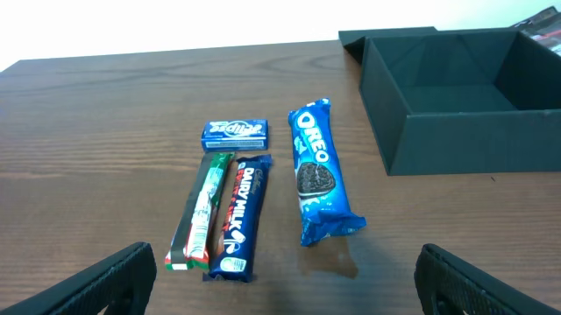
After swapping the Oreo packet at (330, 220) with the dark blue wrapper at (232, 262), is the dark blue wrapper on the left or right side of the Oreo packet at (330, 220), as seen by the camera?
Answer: right
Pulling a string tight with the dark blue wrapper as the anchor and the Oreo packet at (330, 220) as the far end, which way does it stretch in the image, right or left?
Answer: right
